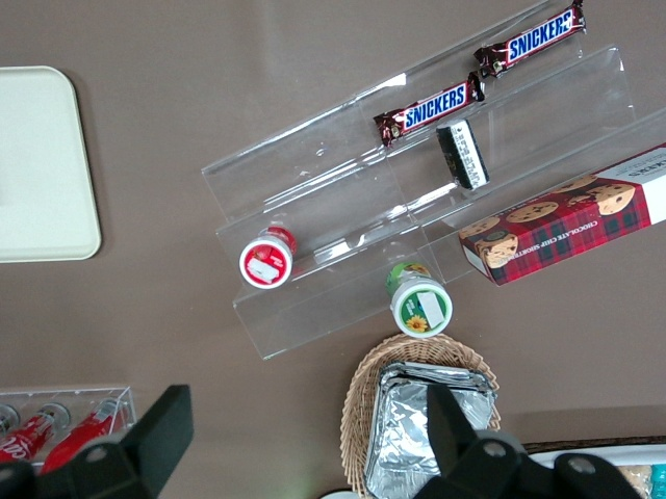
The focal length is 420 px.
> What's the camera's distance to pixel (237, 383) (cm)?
~63.1 centimetres
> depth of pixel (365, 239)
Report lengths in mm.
~522 millimetres
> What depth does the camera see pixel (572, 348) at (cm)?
~62.1 centimetres
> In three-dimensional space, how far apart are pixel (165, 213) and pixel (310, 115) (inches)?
~9.4 inches
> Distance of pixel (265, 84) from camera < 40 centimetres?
Nope
